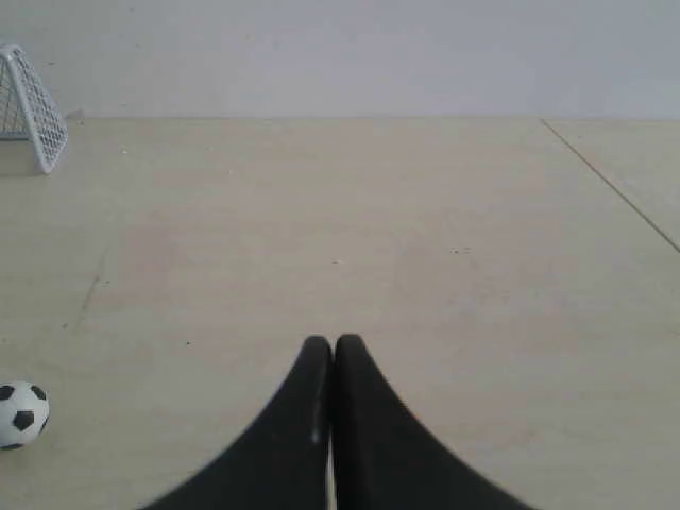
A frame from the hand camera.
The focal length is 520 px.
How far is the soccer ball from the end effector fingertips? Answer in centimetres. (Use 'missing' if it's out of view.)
That's about 23.8 cm.
